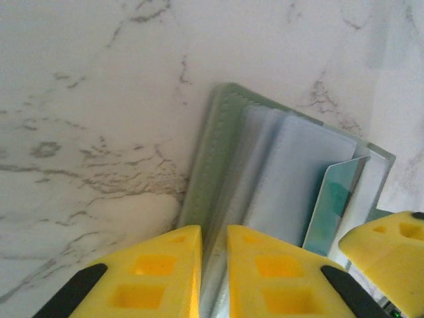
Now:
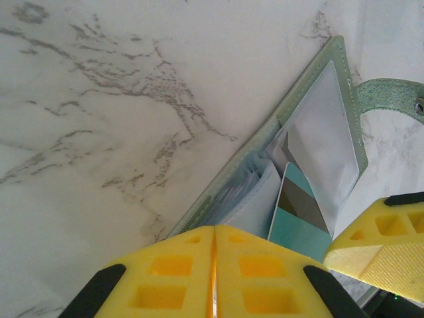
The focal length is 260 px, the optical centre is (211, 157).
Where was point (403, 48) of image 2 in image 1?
[405, 91]
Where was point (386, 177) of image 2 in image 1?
[387, 208]
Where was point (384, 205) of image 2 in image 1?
moved
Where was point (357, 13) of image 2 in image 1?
[357, 74]
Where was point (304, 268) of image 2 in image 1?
on the gripper
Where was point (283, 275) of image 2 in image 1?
on the gripper
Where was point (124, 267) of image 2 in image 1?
on the gripper
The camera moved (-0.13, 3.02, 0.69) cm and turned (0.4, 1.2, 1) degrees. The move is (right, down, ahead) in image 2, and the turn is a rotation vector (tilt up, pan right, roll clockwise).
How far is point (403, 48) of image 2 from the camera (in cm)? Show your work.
In image 1: (405, 91)
Lens distortion: small
Corrected for the turn = (405, 91) rotated by (-0.4, -1.2, -1) degrees = (395, 91)
Disparity in y = 91 − 48 = 43 px
Pixels from centre = 91 − 157 = -66 px
Depth = (focal length × move down − pixels from centre × move ahead) ÷ disparity = (260 × 3.02 − (-66) × 0.69) ÷ 43 = (785.2 − (-45.54)) ÷ 43 = 830.74 ÷ 43 = 19.3 cm
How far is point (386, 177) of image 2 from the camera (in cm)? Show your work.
In image 1: (387, 208)
Lens distortion: small
Corrected for the turn = (387, 208) rotated by (-0.4, -1.2, -1) degrees = (380, 206)
Disparity in y = 206 − 177 = 29 px
Pixels from centre = 206 − 157 = 49 px
Depth = (focal length × move down − pixels from centre × move ahead) ÷ disparity = (260 × 3.02 − 49 × 0.69) ÷ 29 = (785.2 − 33.81) ÷ 29 = 751.39 ÷ 29 = 25.9 cm
